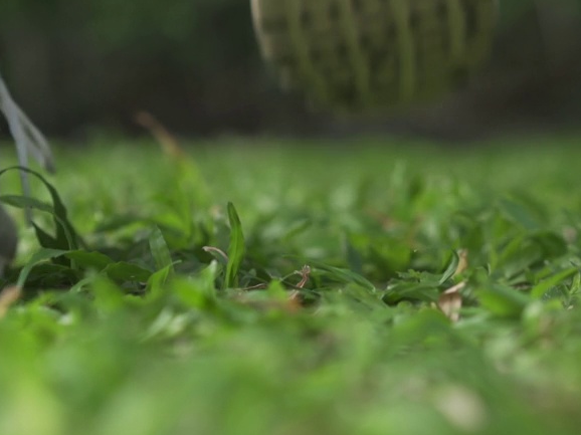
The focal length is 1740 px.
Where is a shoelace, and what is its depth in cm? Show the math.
Position in the image: (25, 141)
Endpoints: (3, 80), (30, 217)
Apparent size = √((30 - 3)² + (217 - 80)²) = 140 px
Physical size ≈ 5.4 cm
Depth = focal length × physical size / apparent size = 1740 × 5.4 / 140 = 67.1 cm
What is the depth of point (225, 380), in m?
0.419
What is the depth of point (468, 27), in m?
0.771
